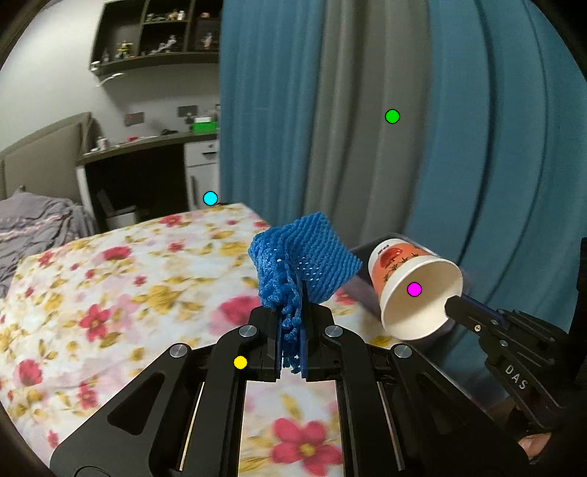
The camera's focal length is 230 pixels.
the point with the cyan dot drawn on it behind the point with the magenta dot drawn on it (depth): 1226 millimeters
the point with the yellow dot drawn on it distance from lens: 64 millimeters
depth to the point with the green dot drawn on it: 385 millimeters
